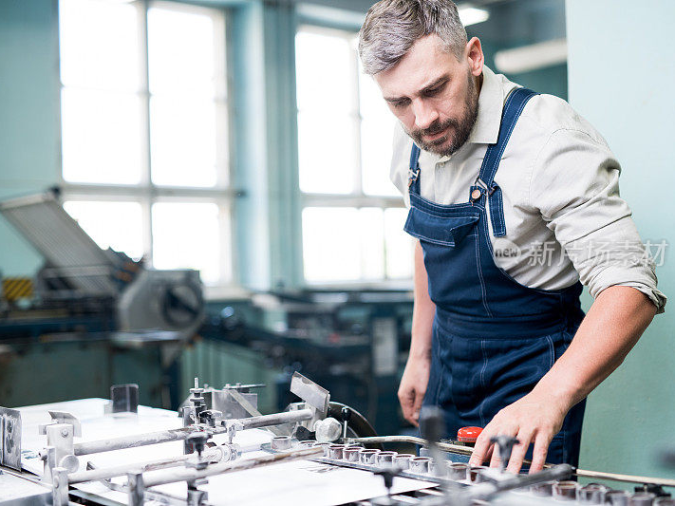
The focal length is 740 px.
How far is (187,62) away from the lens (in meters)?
6.19

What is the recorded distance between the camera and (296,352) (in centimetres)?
455

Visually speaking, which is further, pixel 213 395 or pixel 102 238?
pixel 102 238

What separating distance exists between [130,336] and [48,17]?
2.77 meters

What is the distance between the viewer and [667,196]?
1574mm

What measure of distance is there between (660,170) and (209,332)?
10.9 feet

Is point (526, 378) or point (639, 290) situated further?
point (526, 378)

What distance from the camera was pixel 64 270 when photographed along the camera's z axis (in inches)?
168

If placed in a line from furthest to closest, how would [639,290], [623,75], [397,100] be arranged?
[623,75], [397,100], [639,290]

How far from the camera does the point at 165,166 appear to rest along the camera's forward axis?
599cm

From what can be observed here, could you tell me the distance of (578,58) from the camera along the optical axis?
1.73m

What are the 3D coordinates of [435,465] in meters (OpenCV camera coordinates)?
(0.12, 0.27, 0.93)

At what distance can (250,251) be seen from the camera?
6.40m

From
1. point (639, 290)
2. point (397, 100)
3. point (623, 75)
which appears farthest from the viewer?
point (623, 75)

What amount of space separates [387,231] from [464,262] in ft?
19.1

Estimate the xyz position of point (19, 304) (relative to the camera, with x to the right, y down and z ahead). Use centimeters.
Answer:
(-215, 35, 494)

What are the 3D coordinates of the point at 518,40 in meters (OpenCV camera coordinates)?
(0.84, -0.99, 3.44)

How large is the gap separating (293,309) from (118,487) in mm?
3914

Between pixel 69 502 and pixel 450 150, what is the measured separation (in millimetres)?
862

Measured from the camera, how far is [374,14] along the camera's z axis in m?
1.30

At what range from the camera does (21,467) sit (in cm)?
104

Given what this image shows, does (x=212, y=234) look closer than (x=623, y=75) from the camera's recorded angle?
No

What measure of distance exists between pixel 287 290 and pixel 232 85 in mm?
1976
